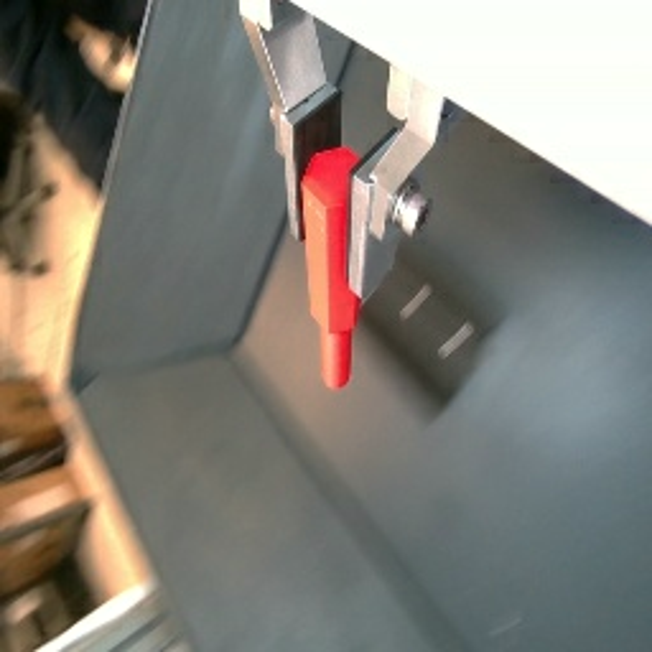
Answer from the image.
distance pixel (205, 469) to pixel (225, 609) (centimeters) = 12.4
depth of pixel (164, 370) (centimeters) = 55.6
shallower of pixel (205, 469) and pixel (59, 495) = pixel (205, 469)
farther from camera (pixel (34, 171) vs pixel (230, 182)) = pixel (34, 171)
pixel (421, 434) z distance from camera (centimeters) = 41.9
